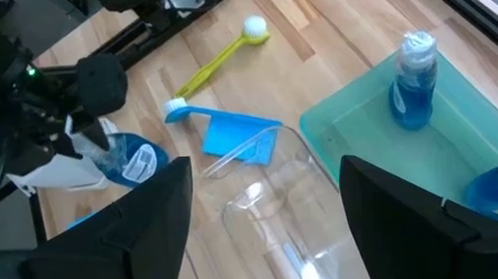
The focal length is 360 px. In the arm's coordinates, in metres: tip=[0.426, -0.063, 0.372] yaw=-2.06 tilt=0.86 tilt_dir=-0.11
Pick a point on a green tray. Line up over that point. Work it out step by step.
Green tray: at (468, 140)
Where the gripper would land: (375, 250)
Offset right in the picture ≈ 0.124 m
Offset up in the picture ≈ 0.122 m
Picture right, in the arm's axes = (cos(yaw), sin(yaw)) = (cos(-2.06), sin(-2.06)) = (-0.470, -0.883)
Picture up, in the arm's axes = (-sin(yaw), cos(yaw)) = (0.883, -0.470)
Move = offset right × picture right + offset up × picture up = 0.124 × (-0.470, -0.883) + 0.122 × (0.883, -0.470) = (0.049, -0.167) m
Target = tip + move = (0.426, -0.063) + (0.049, -0.167) = (0.475, -0.230) m
Distance to move = √(0.049² + (-0.167)²) = 0.174 m
Already lined up (within 0.02 m)? 0.174 ≥ 0.02, so no
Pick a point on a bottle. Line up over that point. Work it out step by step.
Bottle: at (412, 87)
Where the gripper would land: (375, 250)
Offset right in the picture ≈ 0.066 m
Offset up in the picture ≈ 0.148 m
Picture right, in the arm's axes = (cos(yaw), sin(yaw)) = (cos(-2.06), sin(-2.06)) = (-0.470, -0.883)
Picture up, in the arm's axes = (-sin(yaw), cos(yaw)) = (0.883, -0.470)
Move = offset right × picture right + offset up × picture up = 0.066 × (-0.470, -0.883) + 0.148 × (0.883, -0.470) = (0.100, -0.128) m
Target = tip + move = (0.426, -0.063) + (0.100, -0.128) = (0.526, -0.191) m
Distance to move = √(0.100² + (-0.128)²) = 0.162 m
Already lined up (within 0.02 m)? 0.162 ≥ 0.02, so no
